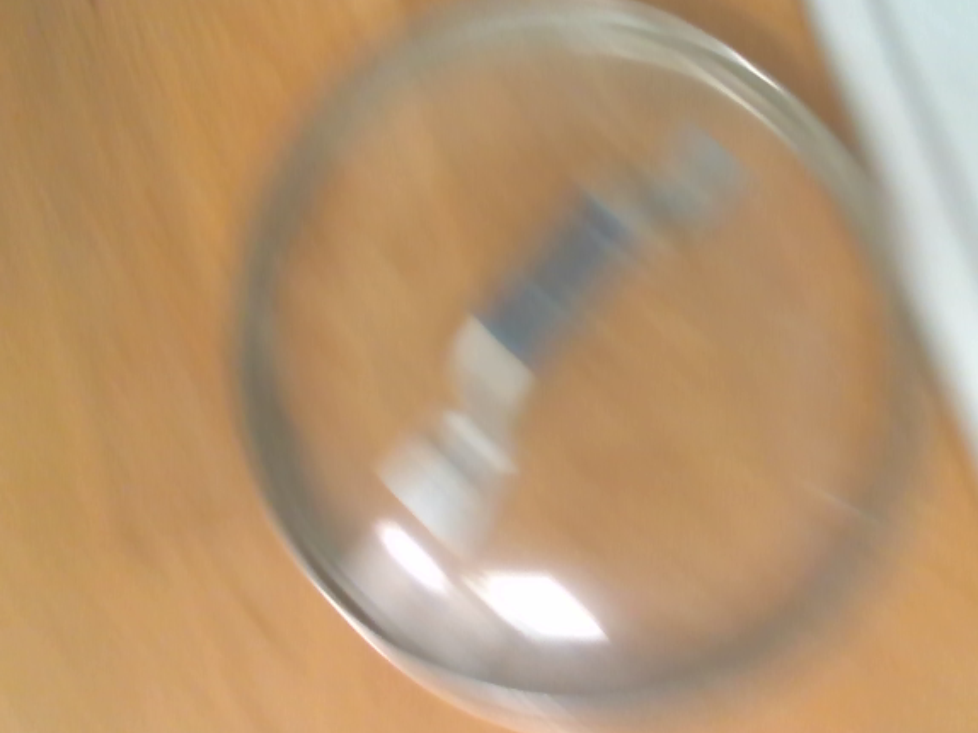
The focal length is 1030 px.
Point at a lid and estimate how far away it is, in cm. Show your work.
Position in the image: (576, 365)
Edge pixels: (248, 421), (881, 267)
Span in the image = √((881 - 248)² + (421 - 267)²) = 651 px
Actual span ≈ 19.5 cm
Distance = focal length · actual span / span in the image = 1030 · 19.5 / 651 = 30.9 cm
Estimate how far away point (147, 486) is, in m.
0.327
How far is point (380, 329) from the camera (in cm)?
32.2
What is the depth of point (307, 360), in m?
0.325
